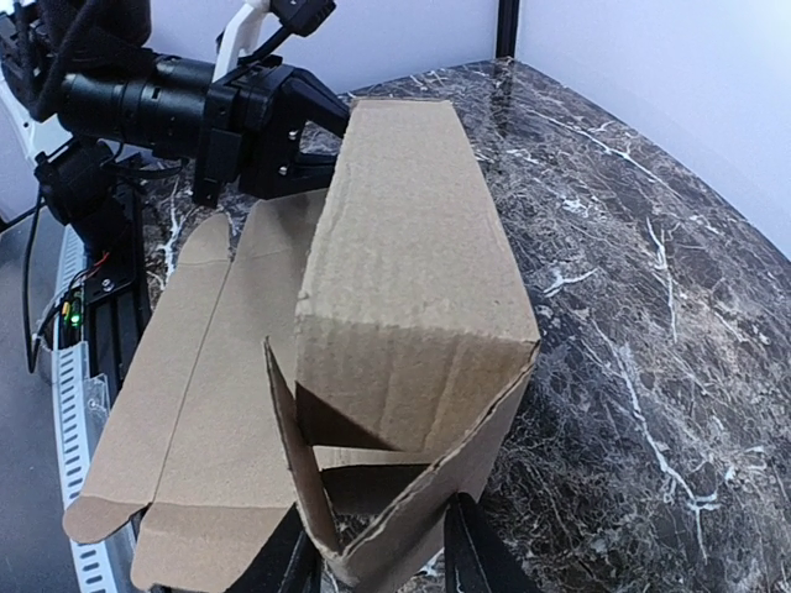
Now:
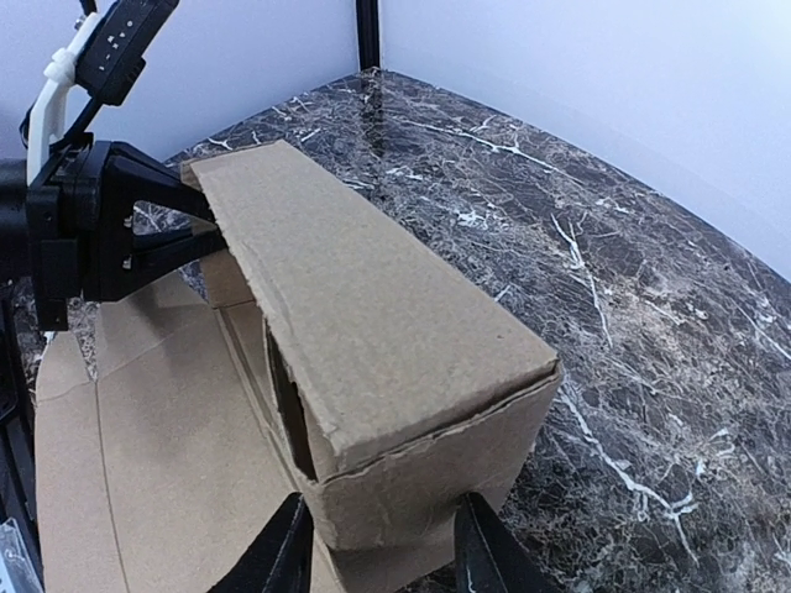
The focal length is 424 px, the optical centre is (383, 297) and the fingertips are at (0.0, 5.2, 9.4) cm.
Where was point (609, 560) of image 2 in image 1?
[629, 528]
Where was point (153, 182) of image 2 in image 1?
[323, 108]
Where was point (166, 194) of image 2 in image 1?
[331, 120]
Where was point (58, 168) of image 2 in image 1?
[242, 76]
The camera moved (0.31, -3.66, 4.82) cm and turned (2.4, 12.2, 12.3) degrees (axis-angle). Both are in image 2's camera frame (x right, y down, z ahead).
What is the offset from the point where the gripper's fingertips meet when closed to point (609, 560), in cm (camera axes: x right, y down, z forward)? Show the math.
Match in image 1: (629, 528)
Lens distortion: too large to triangulate
Depth ≈ 22.0 cm
Right of the camera ≈ 15.3 cm
Down from the camera ≈ 17.7 cm
Offset = (right, down, depth) − fingertips = (15.3, 17.7, 22.0) − (0.0, 5.2, 9.4) = (15.3, 12.5, 12.6) cm
Between the fingers? no
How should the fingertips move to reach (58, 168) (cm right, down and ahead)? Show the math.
Match in image 1: (242, 76)
Lens distortion: too large to triangulate
Depth ≈ 13.2 cm
Right of the camera ≈ -13.2 cm
Down from the camera ≈ -5.3 cm
Offset = (right, down, depth) − fingertips = (-13.2, -5.3, 13.2) − (0.0, 5.2, 9.4) = (-13.2, -10.5, 3.8) cm
Between the fingers? no
